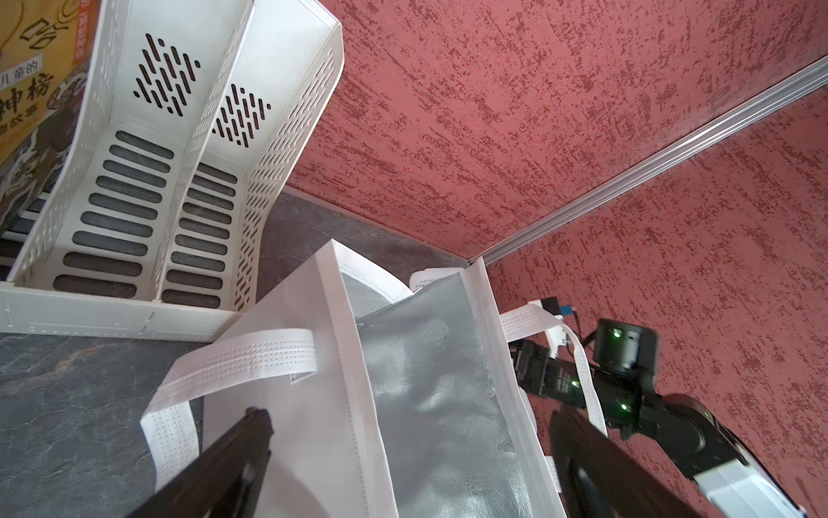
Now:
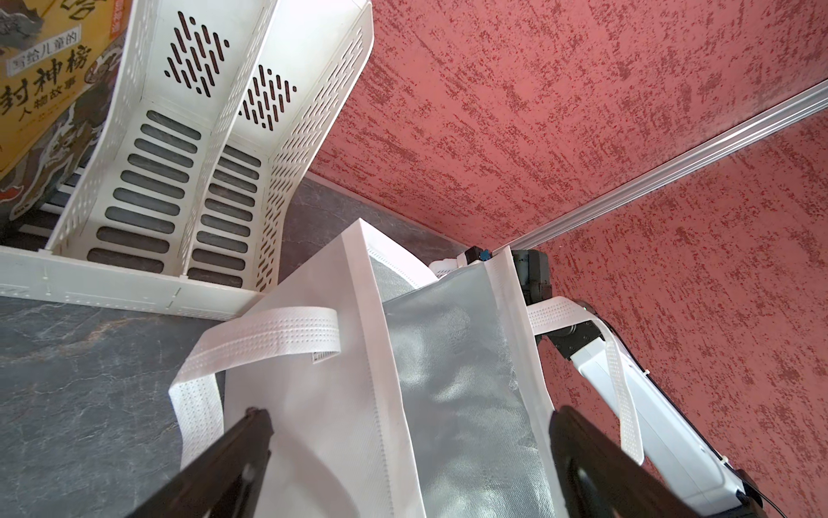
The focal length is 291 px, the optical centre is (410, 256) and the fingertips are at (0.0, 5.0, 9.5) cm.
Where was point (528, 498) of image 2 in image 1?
[509, 502]
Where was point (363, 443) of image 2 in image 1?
[341, 461]
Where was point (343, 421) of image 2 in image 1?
[321, 439]
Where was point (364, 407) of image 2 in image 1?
[340, 425]
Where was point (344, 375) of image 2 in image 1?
[321, 394]
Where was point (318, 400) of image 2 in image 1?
[296, 420]
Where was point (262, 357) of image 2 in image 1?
[236, 382]
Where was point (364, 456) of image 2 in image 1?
[342, 473]
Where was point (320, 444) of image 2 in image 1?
[299, 465]
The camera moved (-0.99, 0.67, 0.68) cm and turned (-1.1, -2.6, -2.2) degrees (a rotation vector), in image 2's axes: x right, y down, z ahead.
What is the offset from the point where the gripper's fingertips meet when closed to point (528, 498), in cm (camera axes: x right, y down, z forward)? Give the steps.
Match in image 1: (509, 502)
Lens distortion: small
Corrected for the turn = (509, 502) rotated by (1.1, 2.6, 2.2) degrees = (513, 500)
Parallax in x = 513 - 528 = -15 px
Pixels from centre = 513 - 410 = 103 px
Depth = (focal length * move right - pixels from centre * move ahead) / parallax = (291 * (-0.99) - 103 * 0.68) / (-15) = (-288.09 - 70.04) / (-15) = -358.13 / (-15) = 23.9 cm
Right of the camera ~ 9.7 cm
Down from the camera ~ 18.6 cm
From the fingertips = (right, down, depth) - fingertips = (9.7, 18.6, 23.9) - (0.0, 5.0, 9.5) = (9.7, 13.6, 14.4) cm
Between the fingers? no
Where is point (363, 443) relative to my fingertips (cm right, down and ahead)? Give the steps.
Match in image 1: (341, 461)
Lens distortion: small
Corrected for the turn = (341, 461) rotated by (1.1, 2.6, 2.2) degrees = (348, 448)
Parallax in x = 348 - 363 = -15 px
Pixels from centre = 348 - 410 = -62 px
Depth = (focal length * move right - pixels from centre * move ahead) / parallax = (291 * (-0.99) - (-62) * 0.68) / (-15) = (-288.09 - (-42.16)) / (-15) = -245.93 / (-15) = 16.4 cm
Right of the camera ~ -2.6 cm
Down from the camera ~ 9.9 cm
From the fingertips = (right, down, depth) - fingertips = (-2.6, 9.9, 16.4) - (0.0, 5.0, 9.5) = (-2.6, 4.9, 6.9) cm
Between the fingers? no
